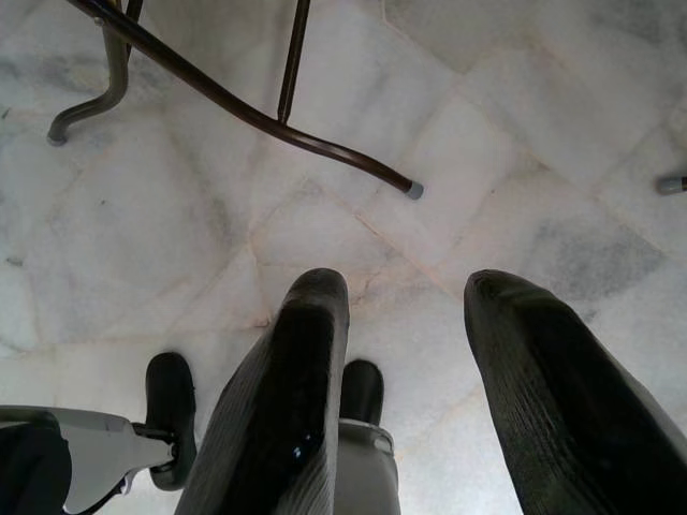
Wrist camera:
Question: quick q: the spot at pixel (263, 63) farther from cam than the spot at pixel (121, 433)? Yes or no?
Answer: Yes.

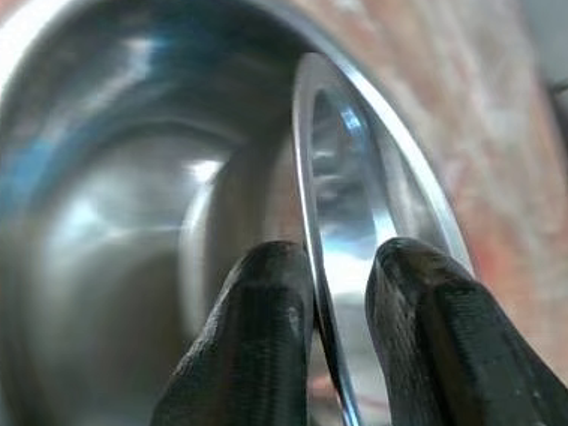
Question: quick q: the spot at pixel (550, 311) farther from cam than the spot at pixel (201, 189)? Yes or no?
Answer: Yes.

